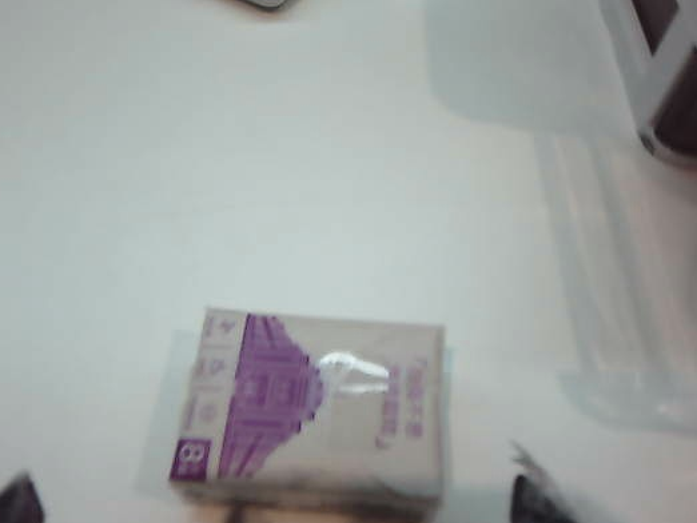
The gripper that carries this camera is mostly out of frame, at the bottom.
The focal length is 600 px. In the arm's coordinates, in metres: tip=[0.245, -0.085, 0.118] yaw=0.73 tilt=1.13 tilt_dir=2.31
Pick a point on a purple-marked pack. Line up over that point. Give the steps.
Purple-marked pack: at (314, 408)
Spot straight below the gripper: below the picture
Offset right in the picture ≈ 0.003 m
Offset up in the picture ≈ 0.040 m
Picture right, in the arm's axes = (cos(yaw), sin(yaw)) = (cos(0.73), sin(0.73)) = (0.745, 0.667)
Picture up, in the arm's axes = (-sin(yaw), cos(yaw)) = (-0.667, 0.745)
Move = offset right * picture right + offset up * picture up = 0.003 * (0.745, 0.667) + 0.040 * (-0.667, 0.745) = (-0.024, 0.032) m
Goal = tip + move = (0.245, -0.085) + (-0.024, 0.032) = (0.221, -0.053) m
Length of the move = sqrt((-0.024)^2 + 0.032^2) = 0.040 m
Already lined up (within 0.02 m)? 0.040 >= 0.02, so no
